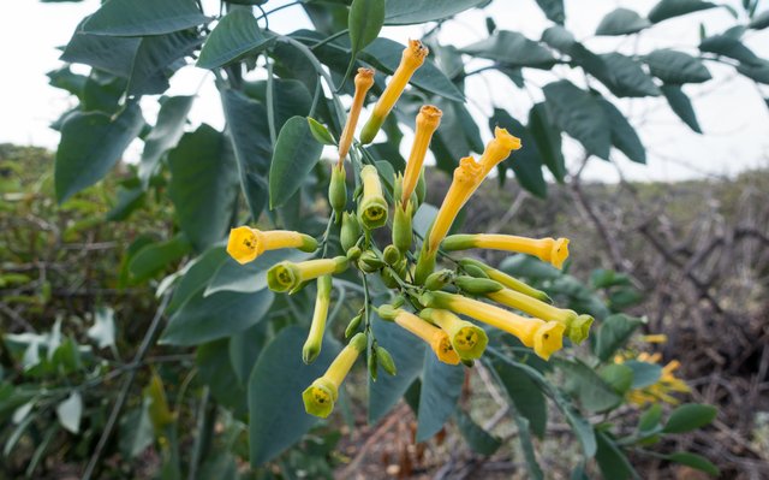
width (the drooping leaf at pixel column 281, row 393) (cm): 2.7
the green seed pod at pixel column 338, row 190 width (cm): 0.5
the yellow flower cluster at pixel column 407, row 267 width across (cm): 8.6
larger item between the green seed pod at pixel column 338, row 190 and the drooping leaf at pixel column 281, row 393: drooping leaf
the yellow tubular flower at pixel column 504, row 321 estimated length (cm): 3.5
